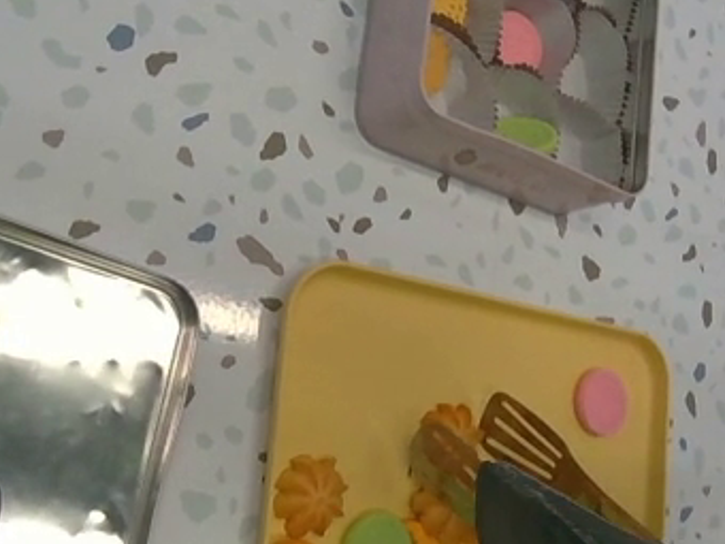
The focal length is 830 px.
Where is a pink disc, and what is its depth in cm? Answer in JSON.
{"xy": [598, 400], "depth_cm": 54.2}
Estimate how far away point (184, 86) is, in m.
0.422
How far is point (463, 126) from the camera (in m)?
0.437
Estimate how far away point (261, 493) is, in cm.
42.7
